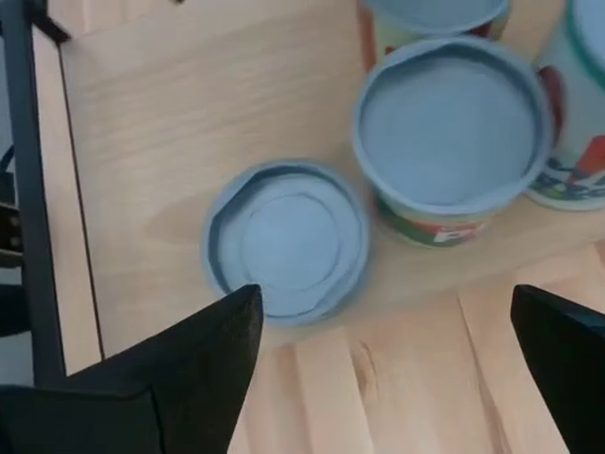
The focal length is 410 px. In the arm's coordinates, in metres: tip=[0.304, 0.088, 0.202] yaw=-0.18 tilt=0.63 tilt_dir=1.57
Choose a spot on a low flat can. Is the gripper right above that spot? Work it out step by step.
Low flat can: pixel (285, 240)
Going straight down, the gripper lands at: (400, 313)
Gap right in the image ≈ -0.043 m
Gap up in the image ≈ 0.027 m
Image right, in the arm's axes = (cos(yaw), sin(yaw)) = (cos(-0.18), sin(-0.18)) = (0.984, -0.179)
Image up, in the arm's axes = (-sin(yaw), cos(yaw)) = (0.179, 0.984)
Move = gap right × image right + gap up × image up = -0.043 × (0.984, -0.179) + 0.027 × (0.179, 0.984) = (-0.037, 0.034) m
Goal = tip + move = (0.304, 0.088) + (-0.037, 0.034) = (0.267, 0.122) m
Length of the move = √((-0.037)² + 0.034²) = 0.050 m
Lined up (within 0.02 m)? 0.050 ≥ 0.02, so no
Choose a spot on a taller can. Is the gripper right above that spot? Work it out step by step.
Taller can: pixel (451, 126)
Going straight down, the gripper lands at: (400, 313)
Gap right in the image ≈ 0.020 m
Gap up in the image ≈ 0.058 m
Image right, in the arm's axes = (cos(yaw), sin(yaw)) = (cos(-0.18), sin(-0.18)) = (0.984, -0.179)
Image up, in the arm's axes = (-sin(yaw), cos(yaw)) = (0.179, 0.984)
Move = gap right × image right + gap up × image up = 0.020 × (0.984, -0.179) + 0.058 × (0.179, 0.984) = (0.030, 0.053) m
Goal = tip + move = (0.304, 0.088) + (0.030, 0.053) = (0.334, 0.141) m
Length of the move = √(0.030² + 0.053²) = 0.061 m
Lined up (within 0.02 m)? 0.061 ≥ 0.02, so no
